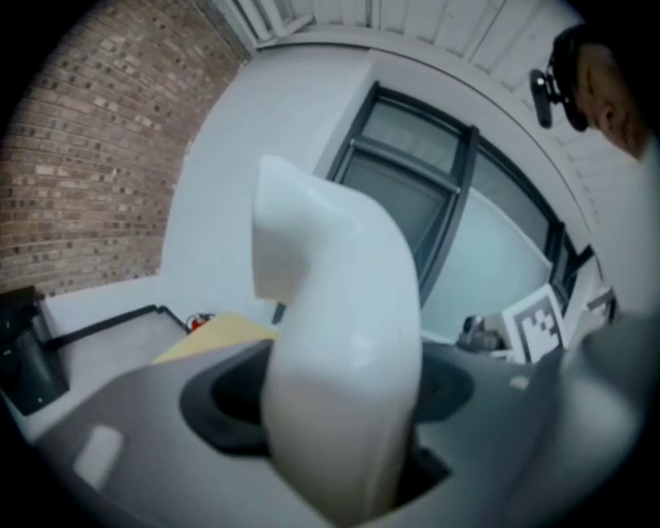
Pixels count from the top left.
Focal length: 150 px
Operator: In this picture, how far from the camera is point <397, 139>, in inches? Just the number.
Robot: 40.4
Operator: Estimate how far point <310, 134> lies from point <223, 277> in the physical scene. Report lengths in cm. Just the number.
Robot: 95.7
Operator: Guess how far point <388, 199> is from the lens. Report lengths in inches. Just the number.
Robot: 42.2
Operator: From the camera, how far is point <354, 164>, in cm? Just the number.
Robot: 104.7
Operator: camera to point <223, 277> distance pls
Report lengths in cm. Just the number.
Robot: 83.1
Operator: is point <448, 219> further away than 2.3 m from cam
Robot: no
